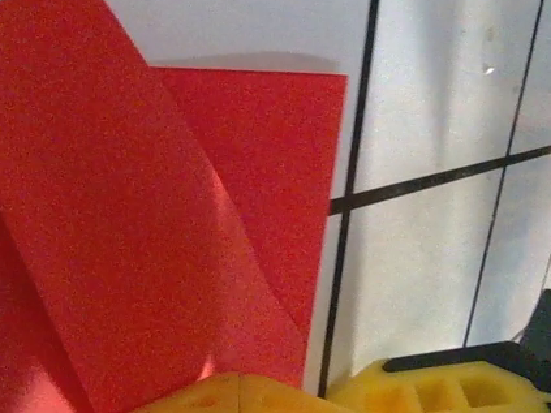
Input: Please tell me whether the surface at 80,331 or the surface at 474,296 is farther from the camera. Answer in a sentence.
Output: As for the surface at 80,331 and the surface at 474,296, the farther away is the surface at 474,296.
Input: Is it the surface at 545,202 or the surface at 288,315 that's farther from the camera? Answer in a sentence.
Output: Depth comparison of the surface at 545,202 and the surface at 288,315: the farther is the surface at 545,202.
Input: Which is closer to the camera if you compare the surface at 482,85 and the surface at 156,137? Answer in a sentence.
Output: Comparing the surface at 482,85 with the surface at 156,137, the nearer to the camera is the surface at 156,137.
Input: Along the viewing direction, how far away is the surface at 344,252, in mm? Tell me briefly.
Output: The depth at the surface at 344,252 is 127 mm.
